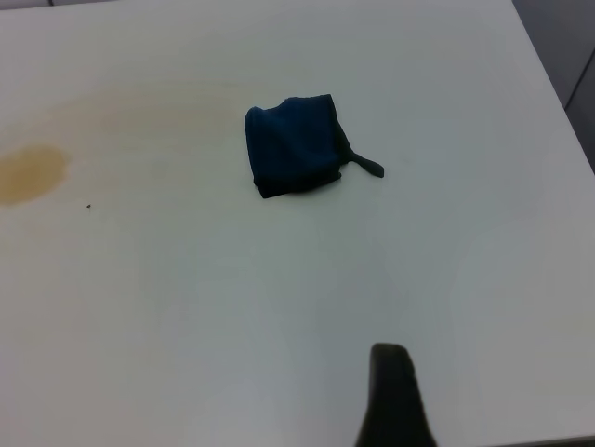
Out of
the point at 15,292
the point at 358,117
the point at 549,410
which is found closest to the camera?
the point at 549,410

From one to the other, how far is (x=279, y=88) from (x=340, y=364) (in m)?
0.344

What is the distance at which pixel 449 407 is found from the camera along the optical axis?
0.464 m

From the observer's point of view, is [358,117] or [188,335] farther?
[358,117]

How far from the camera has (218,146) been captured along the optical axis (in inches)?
24.66

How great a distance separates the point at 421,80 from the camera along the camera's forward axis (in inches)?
26.52

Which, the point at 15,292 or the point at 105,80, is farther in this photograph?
the point at 105,80

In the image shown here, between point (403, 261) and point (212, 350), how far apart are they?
0.197m

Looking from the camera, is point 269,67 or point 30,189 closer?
point 30,189

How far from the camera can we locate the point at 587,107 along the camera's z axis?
1.002 metres

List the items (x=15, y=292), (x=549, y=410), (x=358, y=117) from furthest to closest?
(x=358, y=117) → (x=15, y=292) → (x=549, y=410)

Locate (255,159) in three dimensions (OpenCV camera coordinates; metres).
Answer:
(-0.040, -0.074, 0.606)

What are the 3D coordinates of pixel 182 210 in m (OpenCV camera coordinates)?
(-0.112, -0.018, 0.579)

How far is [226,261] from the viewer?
54.6cm

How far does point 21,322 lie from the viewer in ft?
1.691

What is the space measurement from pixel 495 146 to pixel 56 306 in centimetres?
47.3

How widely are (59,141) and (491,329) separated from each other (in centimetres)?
49.1

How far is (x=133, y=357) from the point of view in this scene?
495mm

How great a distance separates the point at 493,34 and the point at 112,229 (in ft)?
1.694

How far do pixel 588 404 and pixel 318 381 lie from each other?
219mm

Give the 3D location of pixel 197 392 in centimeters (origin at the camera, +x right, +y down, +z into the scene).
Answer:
(-7.9, 13.8, 47.6)

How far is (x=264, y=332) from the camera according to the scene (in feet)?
1.653

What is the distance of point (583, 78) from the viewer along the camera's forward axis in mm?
1000
